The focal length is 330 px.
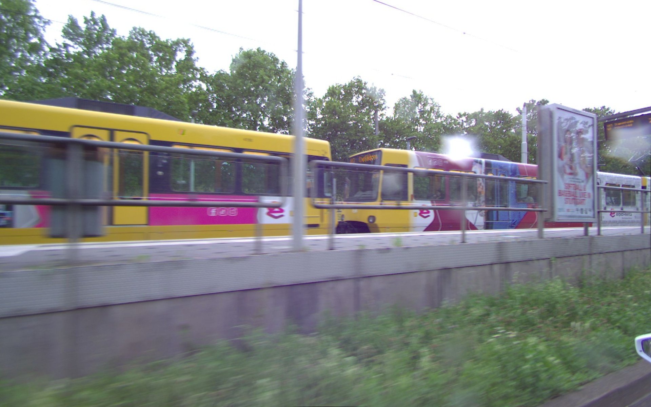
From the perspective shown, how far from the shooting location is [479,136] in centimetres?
4158

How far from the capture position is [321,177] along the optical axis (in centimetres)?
337

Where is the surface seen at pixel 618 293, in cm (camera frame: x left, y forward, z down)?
(-447, 514, 130)

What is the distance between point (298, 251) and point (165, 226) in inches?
228

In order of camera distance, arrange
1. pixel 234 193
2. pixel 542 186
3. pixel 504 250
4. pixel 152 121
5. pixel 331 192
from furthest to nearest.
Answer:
pixel 331 192, pixel 234 193, pixel 152 121, pixel 542 186, pixel 504 250

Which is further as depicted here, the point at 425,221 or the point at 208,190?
the point at 425,221

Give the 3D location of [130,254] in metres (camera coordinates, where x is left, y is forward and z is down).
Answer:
(1.84, 3.11, 0.44)

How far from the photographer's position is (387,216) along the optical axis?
1108 centimetres

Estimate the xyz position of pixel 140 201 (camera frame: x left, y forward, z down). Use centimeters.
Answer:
(147, 262, -3)

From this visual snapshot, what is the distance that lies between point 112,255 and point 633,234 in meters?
8.73

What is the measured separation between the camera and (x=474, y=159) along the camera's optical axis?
1299cm

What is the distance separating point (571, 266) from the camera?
552 centimetres

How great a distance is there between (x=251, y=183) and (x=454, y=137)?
37.5 m

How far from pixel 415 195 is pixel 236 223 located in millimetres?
6165

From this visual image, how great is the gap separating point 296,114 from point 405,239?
7.23 ft

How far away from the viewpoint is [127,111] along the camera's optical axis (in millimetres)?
7625

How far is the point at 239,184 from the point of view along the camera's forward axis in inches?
341

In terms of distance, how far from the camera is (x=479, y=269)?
4.42 metres

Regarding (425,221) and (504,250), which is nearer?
(504,250)

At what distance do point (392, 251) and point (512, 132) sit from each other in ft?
144

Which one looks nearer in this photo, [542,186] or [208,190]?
[542,186]

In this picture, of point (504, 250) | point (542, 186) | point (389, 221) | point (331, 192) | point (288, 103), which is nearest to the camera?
point (288, 103)

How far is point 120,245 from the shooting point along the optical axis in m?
3.75
